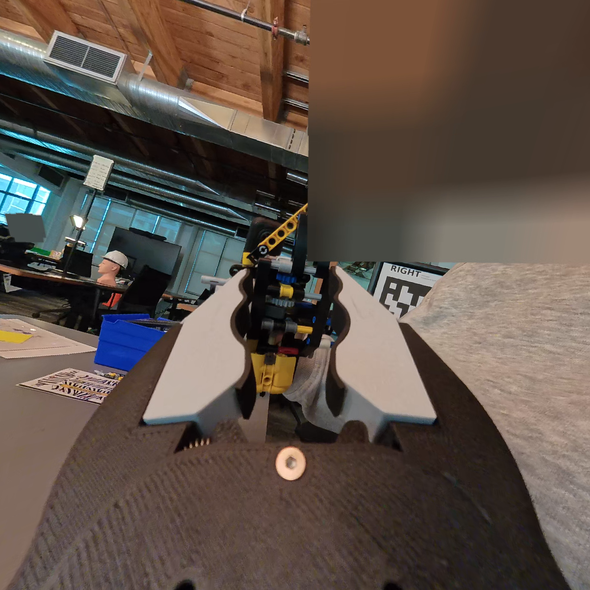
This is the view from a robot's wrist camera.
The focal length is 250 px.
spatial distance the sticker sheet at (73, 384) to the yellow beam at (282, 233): 475 mm.
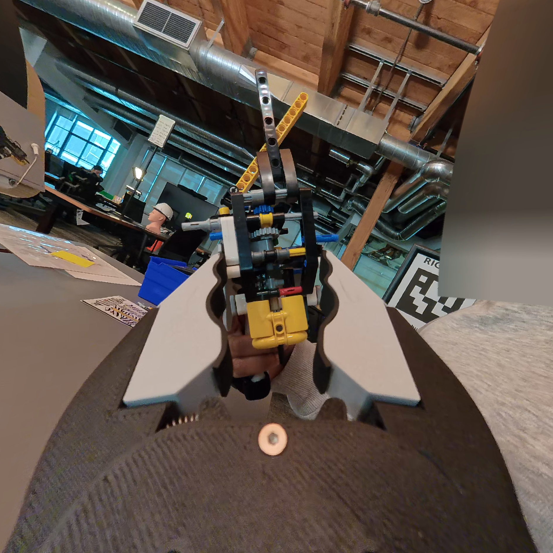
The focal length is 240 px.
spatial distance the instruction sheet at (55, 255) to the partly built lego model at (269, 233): 673 mm.
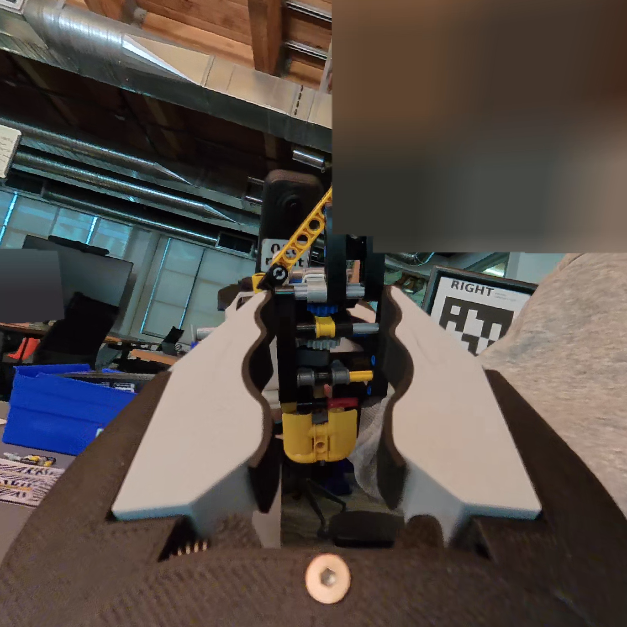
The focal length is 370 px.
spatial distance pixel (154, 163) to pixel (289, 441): 5516 mm.
